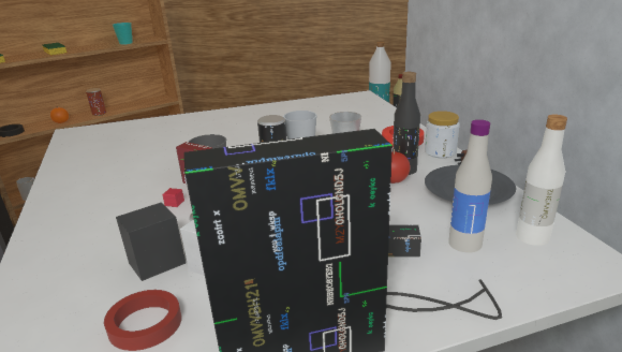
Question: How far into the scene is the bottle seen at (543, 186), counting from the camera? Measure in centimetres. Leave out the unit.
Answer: 79.7

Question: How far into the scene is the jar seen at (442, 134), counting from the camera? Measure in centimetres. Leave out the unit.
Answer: 117.3

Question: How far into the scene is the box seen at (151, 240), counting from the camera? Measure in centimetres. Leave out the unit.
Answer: 80.0

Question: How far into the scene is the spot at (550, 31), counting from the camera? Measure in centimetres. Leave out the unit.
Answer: 108.4

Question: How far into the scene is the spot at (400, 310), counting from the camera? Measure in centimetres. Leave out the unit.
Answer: 71.1

